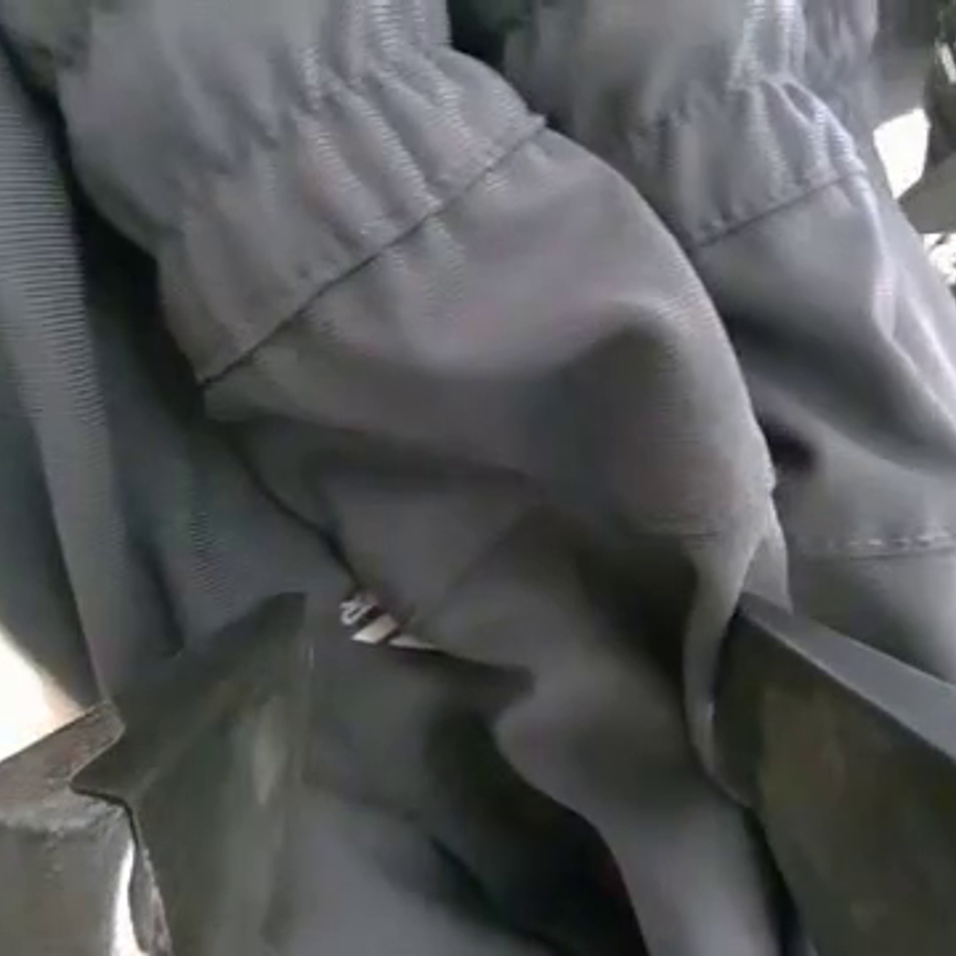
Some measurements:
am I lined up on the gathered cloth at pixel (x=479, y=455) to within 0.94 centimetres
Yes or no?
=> No
